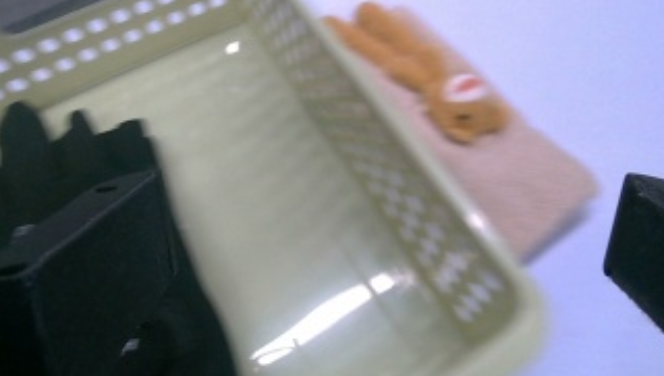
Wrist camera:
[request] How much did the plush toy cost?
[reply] The photo doesn't show its price, so I can't tell.
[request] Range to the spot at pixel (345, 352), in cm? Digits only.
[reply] 21.2
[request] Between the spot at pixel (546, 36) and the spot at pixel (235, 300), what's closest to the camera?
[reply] spot at pixel (235, 300)
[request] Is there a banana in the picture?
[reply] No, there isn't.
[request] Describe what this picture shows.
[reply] A pale green plastic basket with perforated sides stands on a pale surface beside an orange-brown plush toy lying on a folded pinkish cloth, with black gripper parts at the edges.
